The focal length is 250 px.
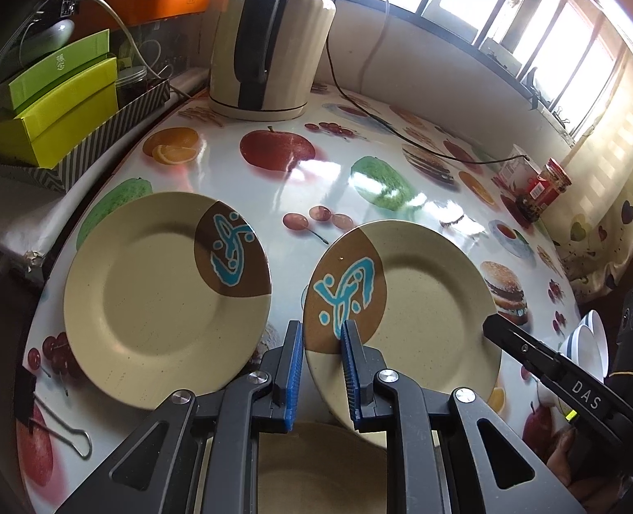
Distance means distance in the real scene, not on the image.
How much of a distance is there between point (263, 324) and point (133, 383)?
0.283 feet

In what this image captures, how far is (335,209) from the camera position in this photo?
225 millimetres

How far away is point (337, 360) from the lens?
11.7 cm

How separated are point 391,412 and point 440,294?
117mm

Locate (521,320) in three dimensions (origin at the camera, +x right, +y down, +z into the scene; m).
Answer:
(0.242, 0.073, 0.218)

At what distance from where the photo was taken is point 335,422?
13.0 cm

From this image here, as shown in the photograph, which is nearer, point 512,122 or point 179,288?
point 179,288

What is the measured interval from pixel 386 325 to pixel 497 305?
6.83 inches

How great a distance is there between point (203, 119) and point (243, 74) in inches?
3.96

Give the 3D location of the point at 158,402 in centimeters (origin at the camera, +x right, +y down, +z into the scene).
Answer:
(-8.4, 7.5, 9.7)

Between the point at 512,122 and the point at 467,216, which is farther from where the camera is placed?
the point at 512,122

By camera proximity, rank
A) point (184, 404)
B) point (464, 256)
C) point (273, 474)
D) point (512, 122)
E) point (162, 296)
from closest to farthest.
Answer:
point (184, 404) < point (273, 474) < point (162, 296) < point (464, 256) < point (512, 122)

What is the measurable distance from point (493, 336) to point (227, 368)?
0.169 meters

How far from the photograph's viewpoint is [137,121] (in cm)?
23.8

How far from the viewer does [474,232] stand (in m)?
0.274

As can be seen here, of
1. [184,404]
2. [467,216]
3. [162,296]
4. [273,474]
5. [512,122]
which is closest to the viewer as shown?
[184,404]

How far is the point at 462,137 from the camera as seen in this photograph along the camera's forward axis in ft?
1.595

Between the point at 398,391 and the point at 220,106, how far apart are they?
34.2 cm

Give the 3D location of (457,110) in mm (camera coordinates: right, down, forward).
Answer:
(317, -336, 436)

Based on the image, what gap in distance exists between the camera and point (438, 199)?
0.288 meters

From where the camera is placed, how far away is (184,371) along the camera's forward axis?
0.375ft

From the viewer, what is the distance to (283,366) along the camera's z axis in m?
0.083

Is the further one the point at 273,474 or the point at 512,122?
the point at 512,122
